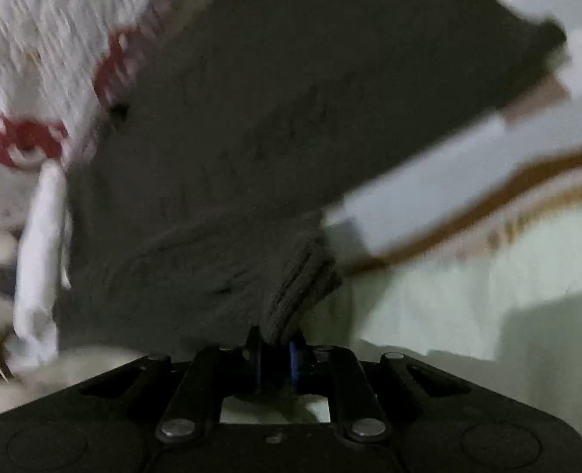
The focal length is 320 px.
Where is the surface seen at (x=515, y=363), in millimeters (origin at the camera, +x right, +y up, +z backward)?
(126, -67, -137)

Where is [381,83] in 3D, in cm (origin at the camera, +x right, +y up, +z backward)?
(7.2, 12.2, -22.7)

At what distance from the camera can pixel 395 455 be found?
4.7 centimetres

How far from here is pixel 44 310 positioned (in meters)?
0.506

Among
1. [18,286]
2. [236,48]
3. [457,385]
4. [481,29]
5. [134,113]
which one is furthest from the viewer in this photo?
[18,286]

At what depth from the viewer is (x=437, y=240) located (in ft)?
0.599

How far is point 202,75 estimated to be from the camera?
37.3cm

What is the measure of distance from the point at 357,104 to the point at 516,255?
0.159 metres

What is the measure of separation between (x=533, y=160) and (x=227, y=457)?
21.7cm

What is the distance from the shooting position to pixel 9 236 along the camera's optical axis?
745 mm

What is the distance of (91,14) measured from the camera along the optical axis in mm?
383

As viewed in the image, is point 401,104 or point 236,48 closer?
point 401,104

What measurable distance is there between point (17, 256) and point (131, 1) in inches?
32.26

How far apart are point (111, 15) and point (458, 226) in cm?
60.9

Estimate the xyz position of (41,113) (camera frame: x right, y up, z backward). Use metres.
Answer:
(-0.540, 0.285, -0.513)

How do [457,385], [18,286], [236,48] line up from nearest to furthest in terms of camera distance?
[457,385] < [236,48] < [18,286]

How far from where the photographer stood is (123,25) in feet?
1.408

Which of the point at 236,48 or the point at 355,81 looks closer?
the point at 355,81

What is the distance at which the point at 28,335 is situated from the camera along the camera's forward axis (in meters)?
0.564

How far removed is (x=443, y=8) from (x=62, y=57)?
627 millimetres

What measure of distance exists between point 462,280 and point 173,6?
58.8 centimetres

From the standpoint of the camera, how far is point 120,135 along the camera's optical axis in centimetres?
48.0

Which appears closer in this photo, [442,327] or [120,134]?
[442,327]
